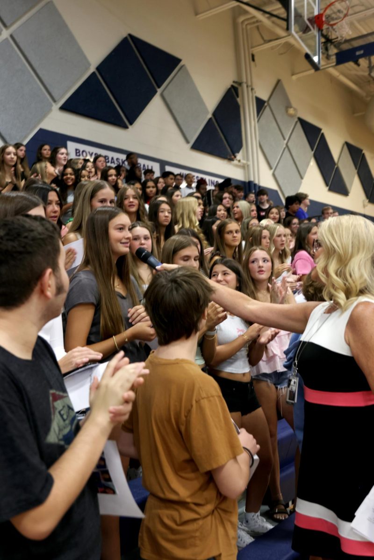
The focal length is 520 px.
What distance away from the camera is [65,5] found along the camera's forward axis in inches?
281

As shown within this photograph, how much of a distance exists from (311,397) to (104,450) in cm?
76

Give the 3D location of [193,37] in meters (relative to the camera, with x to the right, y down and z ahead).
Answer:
(0.12, -4.48, 9.60)

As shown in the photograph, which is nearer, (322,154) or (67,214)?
(67,214)

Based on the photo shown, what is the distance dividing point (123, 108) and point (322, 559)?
7.25m

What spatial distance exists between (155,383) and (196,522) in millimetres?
394

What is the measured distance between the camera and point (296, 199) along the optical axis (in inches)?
351

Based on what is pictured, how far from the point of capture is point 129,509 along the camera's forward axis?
3.97 ft

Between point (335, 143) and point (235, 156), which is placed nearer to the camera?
point (235, 156)

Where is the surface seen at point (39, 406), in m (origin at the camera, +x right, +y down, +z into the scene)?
(-0.29, 0.25, 1.03)

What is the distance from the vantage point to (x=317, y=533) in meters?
1.65

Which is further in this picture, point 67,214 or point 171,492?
point 67,214

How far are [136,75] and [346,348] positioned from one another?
758 cm

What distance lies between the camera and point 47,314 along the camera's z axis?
3.57ft

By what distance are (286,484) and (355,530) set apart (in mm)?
1697

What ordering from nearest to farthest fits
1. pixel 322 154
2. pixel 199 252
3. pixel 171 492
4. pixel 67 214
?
pixel 171 492 < pixel 199 252 < pixel 67 214 < pixel 322 154

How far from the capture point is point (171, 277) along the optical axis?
1.55 meters

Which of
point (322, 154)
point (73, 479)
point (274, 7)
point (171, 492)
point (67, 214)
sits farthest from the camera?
point (322, 154)

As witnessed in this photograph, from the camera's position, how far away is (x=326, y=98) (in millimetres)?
14539

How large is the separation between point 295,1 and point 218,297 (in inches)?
260

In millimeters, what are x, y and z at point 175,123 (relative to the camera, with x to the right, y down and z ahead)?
(-208, -2728, 9078)

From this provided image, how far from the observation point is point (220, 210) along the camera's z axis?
6.02 metres

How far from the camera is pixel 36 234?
107cm
